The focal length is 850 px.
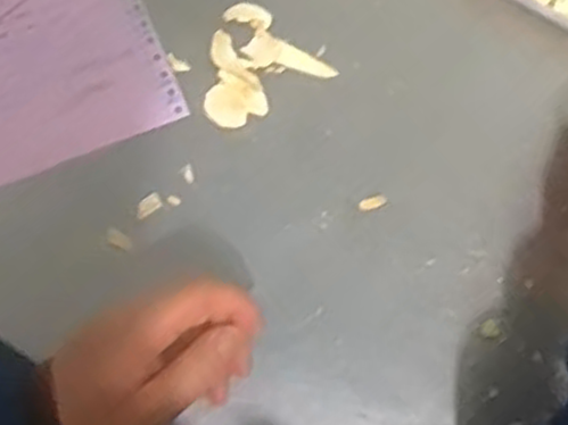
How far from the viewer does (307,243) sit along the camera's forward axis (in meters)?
0.504

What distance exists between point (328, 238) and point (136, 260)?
0.113m

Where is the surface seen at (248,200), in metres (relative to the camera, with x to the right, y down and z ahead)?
(-0.021, -0.008, 0.505)

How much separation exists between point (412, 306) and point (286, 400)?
0.089 metres

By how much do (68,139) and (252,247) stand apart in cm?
12.8

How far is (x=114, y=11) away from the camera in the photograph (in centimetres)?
52.4

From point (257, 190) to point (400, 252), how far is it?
89 millimetres

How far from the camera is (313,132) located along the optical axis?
0.518 metres

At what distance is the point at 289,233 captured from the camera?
504 millimetres

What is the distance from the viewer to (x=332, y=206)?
1.673 feet

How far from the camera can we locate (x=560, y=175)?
0.531m

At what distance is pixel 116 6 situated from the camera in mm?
525

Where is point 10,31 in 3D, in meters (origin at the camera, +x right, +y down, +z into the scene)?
(-0.173, -0.115, 0.513)

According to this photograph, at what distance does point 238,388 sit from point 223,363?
0.048m

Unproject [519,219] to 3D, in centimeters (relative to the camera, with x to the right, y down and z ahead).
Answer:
(13.6, 0.2, 52.0)

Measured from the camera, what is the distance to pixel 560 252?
0.517 meters

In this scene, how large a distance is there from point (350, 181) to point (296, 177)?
3.2cm

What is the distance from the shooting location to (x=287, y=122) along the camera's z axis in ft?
1.697
